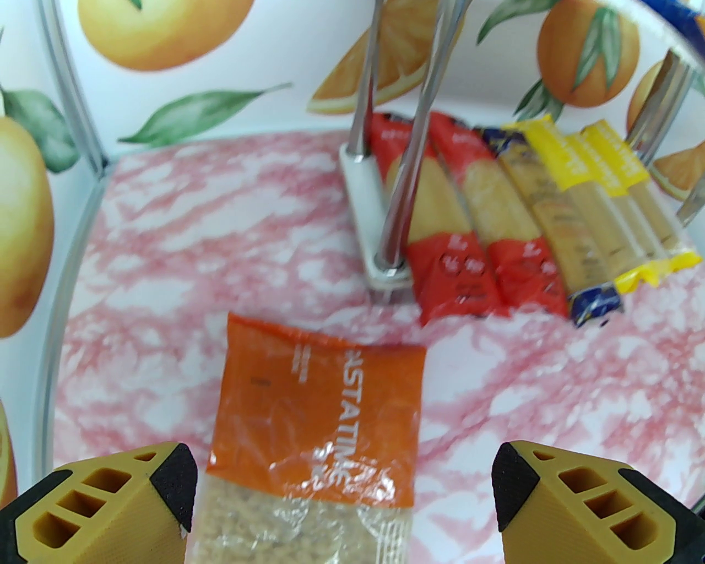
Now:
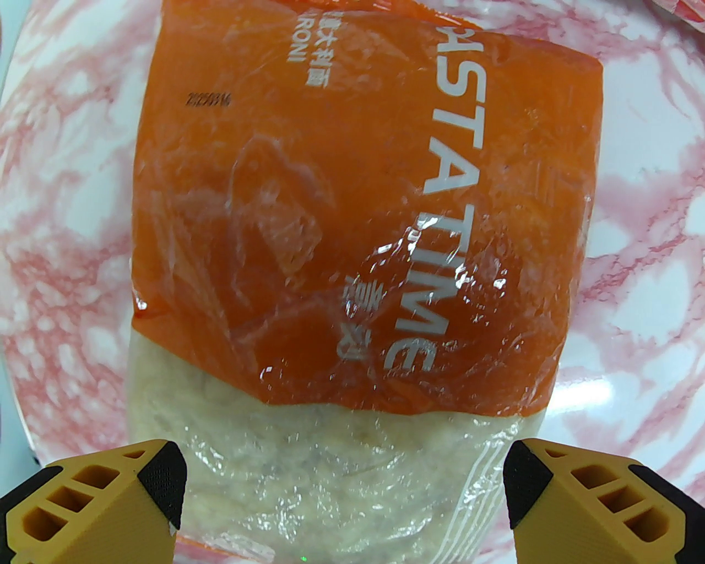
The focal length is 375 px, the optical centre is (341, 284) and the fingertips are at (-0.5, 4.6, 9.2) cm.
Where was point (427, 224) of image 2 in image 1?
[341, 429]
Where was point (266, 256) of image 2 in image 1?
[284, 439]
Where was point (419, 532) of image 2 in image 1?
out of view
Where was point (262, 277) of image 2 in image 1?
[283, 446]
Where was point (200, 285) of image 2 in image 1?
[255, 450]
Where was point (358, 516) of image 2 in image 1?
out of view
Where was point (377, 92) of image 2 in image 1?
[323, 384]
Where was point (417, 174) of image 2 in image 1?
[337, 412]
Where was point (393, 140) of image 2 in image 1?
[328, 401]
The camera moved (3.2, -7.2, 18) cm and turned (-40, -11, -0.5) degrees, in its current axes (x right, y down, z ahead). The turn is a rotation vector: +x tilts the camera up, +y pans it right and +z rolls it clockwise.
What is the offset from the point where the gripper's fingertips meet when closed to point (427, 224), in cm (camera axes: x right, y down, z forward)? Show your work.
Match in image 1: (341, 429)
Lens distortion: too large to triangulate
Depth ≈ 9.6 cm
Right of the camera = (x - centre x) × depth / focal length = (427 - 341) × 9.6 / 375 = 2.2 cm
Down from the camera = (y - centre y) × depth / focal length = (224 - 284) × 9.6 / 375 = -1.5 cm
Offset = (right, down, depth) - fingertips = (2.2, -1.5, 9.6) - (-0.5, 4.6, 9.2) = (2.7, -6.1, 0.4) cm
Between the fingers? no
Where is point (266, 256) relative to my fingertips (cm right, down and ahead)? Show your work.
Match in image 1: (284, 439)
Lens distortion: too large to triangulate
Depth ≈ 10.1 cm
Right of the camera = (x - centre x) × depth / focal length = (266 - 341) × 10.1 / 375 = -2.0 cm
Down from the camera = (y - centre y) × depth / focal length = (256 - 284) × 10.1 / 375 = -0.8 cm
Offset = (right, down, depth) - fingertips = (-2.0, -0.8, 10.1) - (-0.5, 4.6, 9.2) = (-1.5, -5.4, 0.9) cm
Between the fingers? no
